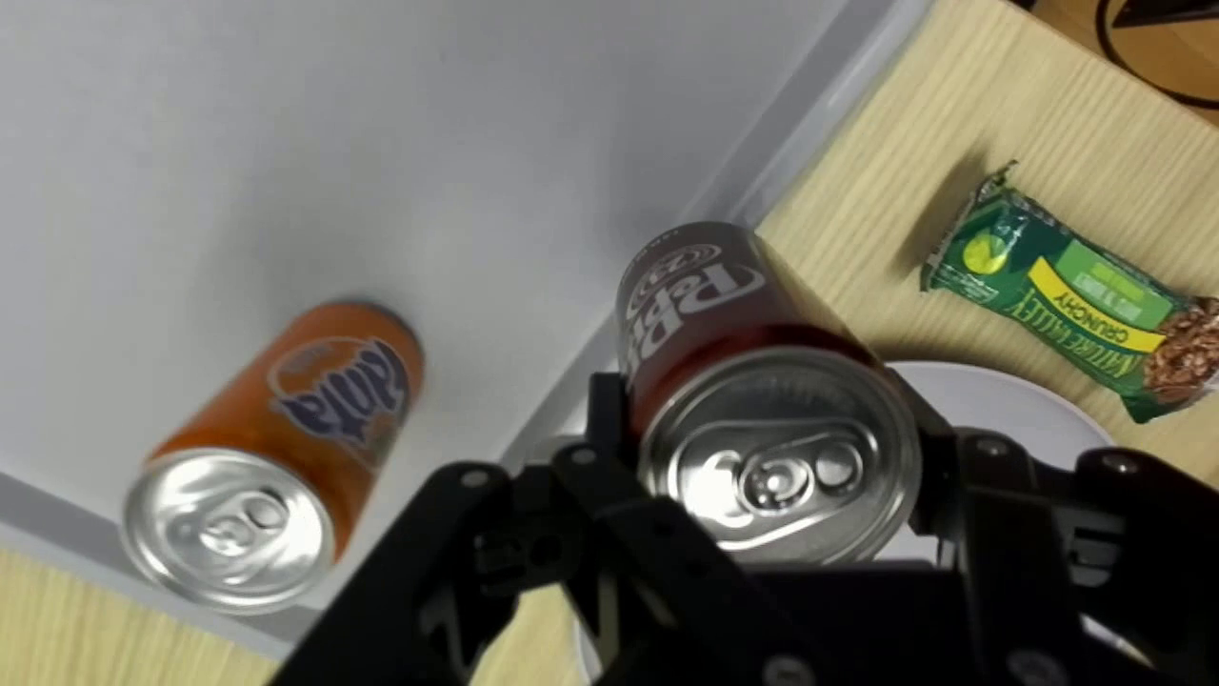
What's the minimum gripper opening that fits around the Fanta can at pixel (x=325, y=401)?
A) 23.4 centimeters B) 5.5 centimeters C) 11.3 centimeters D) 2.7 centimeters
B
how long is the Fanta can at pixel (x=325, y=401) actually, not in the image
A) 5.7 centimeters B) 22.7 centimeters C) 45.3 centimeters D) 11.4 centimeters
D
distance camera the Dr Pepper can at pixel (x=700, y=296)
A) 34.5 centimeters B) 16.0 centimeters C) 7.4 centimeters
B
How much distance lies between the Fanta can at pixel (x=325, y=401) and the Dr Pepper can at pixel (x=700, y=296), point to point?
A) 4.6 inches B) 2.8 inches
A
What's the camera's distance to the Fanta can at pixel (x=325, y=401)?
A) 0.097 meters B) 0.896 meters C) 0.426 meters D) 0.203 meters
D
